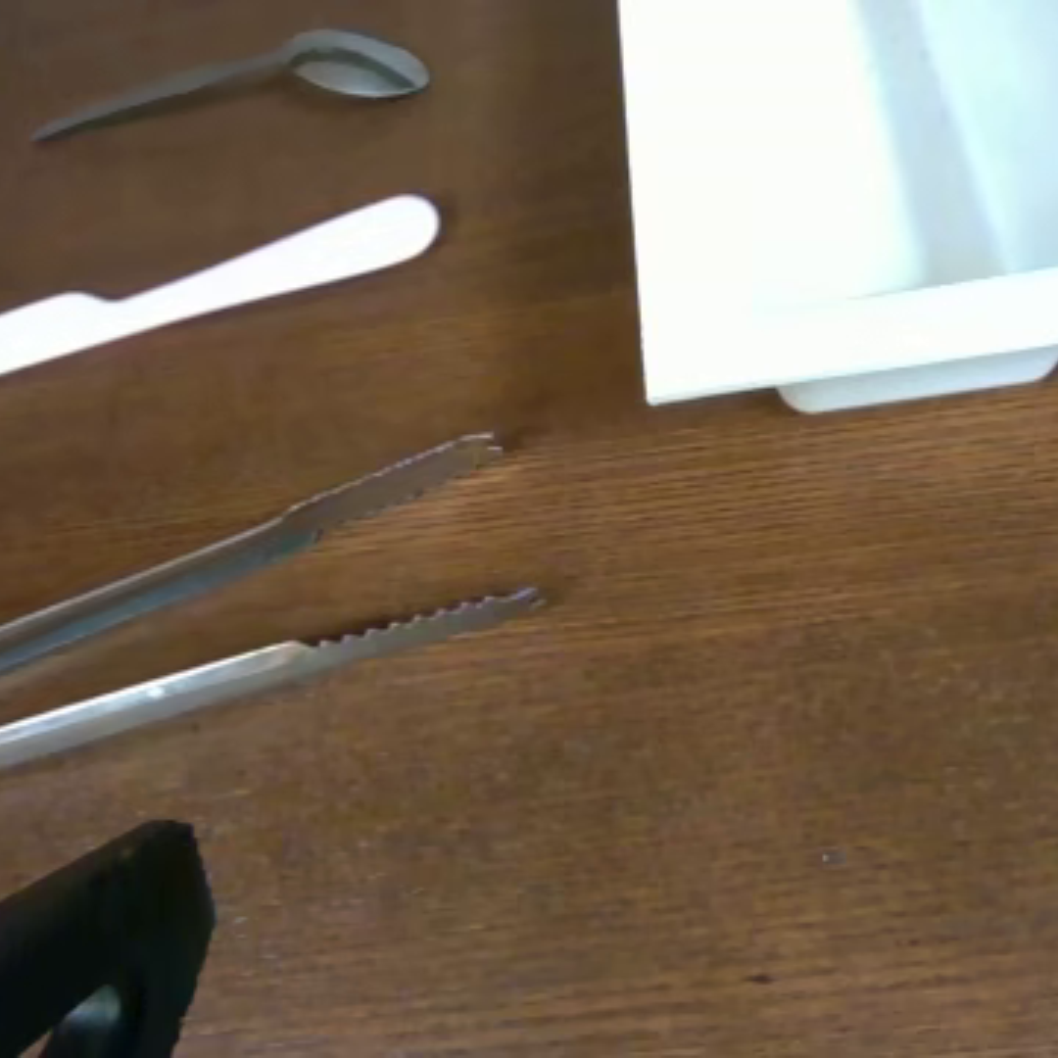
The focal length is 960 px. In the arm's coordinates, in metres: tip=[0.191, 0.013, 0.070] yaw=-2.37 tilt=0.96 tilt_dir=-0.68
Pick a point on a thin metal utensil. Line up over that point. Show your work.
Thin metal utensil: pixel (283, 662)
Spot straight below the gripper: (732, 941)
Gap right in the picture ≈ -0.094 m
Gap up in the picture ≈ 0.055 m
Picture right, in the arm's axes = (cos(yaw), sin(yaw)) = (cos(-2.37), sin(-2.37)) = (-0.717, -0.697)
Picture up, in the arm's axes = (-sin(yaw), cos(yaw)) = (0.697, -0.717)
Move = gap right × picture right + gap up × picture up = -0.094 × (-0.717, -0.697) + 0.055 × (0.697, -0.717) = (0.106, 0.026) m
New position = tip + move = (0.191, 0.013) + (0.106, 0.026) = (0.297, 0.039) m
Distance to move = √(0.106² + 0.026²) = 0.109 m
Already lined up (within 0.02 m)? 0.109 ≥ 0.02, so no
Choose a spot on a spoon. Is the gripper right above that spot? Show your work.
Spoon: pixel (354, 63)
Spot straight below the gripper: (732, 941)
Gap right in the picture ≈ -0.108 m
Gap up in the picture ≈ 0.246 m
Picture right, in the arm's axes = (cos(yaw), sin(yaw)) = (cos(-2.37), sin(-2.37)) = (-0.717, -0.697)
Picture up, in the arm's axes = (-sin(yaw), cos(yaw)) = (0.697, -0.717)
Move = gap right × picture right + gap up × picture up = -0.108 × (-0.717, -0.697) + 0.246 × (0.697, -0.717) = (0.249, -0.101) m
New position = tip + move = (0.191, 0.013) + (0.249, -0.101) = (0.440, -0.088) m
Distance to move = √(0.249² + (-0.101)²) = 0.269 m
Lined up (within 0.02 m)? 0.269 ≥ 0.02, so no
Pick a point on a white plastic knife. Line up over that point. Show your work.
White plastic knife: pixel (368, 239)
Spot straight below the gripper: (732, 941)
Gap right in the picture ≈ -0.093 m
Gap up in the picture ≈ 0.174 m
Picture right, in the arm's axes = (cos(yaw), sin(yaw)) = (cos(-2.37), sin(-2.37)) = (-0.717, -0.697)
Picture up, in the arm's axes = (-sin(yaw), cos(yaw)) = (0.697, -0.717)
Move = gap right × picture right + gap up × picture up = -0.093 × (-0.717, -0.697) + 0.174 × (0.697, -0.717) = (0.188, -0.060) m
New position = tip + move = (0.191, 0.013) + (0.188, -0.060) = (0.379, -0.047) m
Distance to move = √(0.188² + (-0.060)²) = 0.197 m
Already lined up (within 0.02 m)? 0.197 ≥ 0.02, so no
